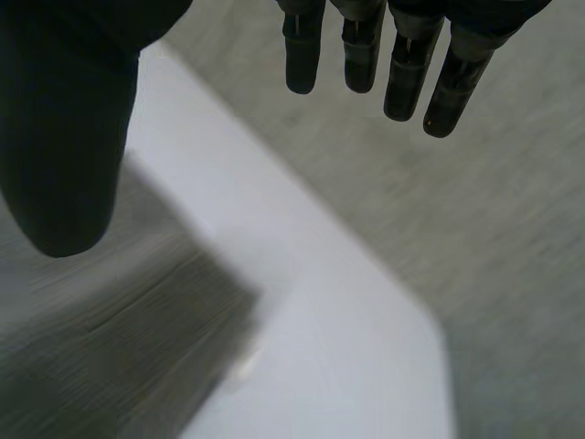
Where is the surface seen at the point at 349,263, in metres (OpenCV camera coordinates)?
(0.089, 0.070, 0.530)

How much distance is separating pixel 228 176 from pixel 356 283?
22.6 cm

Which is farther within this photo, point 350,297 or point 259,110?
point 259,110

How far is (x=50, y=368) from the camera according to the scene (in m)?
0.186

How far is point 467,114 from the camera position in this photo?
53.1 cm

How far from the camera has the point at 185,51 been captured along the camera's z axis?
0.648m

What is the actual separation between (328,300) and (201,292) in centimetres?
17.5

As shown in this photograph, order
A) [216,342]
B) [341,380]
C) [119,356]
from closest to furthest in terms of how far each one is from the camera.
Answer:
[119,356]
[216,342]
[341,380]

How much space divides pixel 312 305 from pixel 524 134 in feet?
1.316

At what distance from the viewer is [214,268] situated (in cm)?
32.3

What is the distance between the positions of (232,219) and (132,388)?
215 mm

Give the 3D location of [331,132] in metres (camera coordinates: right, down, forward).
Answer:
(0.070, -0.141, 0.604)

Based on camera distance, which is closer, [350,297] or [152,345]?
[152,345]

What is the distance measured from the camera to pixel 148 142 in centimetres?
38.6

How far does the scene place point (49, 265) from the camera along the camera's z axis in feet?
0.729

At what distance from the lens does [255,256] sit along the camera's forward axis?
379mm

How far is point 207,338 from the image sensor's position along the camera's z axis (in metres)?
0.265

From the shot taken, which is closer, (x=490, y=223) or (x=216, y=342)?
(x=216, y=342)

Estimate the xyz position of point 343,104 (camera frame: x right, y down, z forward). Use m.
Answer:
(0.088, -0.182, 0.586)

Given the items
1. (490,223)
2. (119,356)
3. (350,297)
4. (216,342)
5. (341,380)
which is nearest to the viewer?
(119,356)

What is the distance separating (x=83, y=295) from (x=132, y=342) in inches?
1.67

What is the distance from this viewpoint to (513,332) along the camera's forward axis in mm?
599

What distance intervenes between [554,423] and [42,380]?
78.6 cm
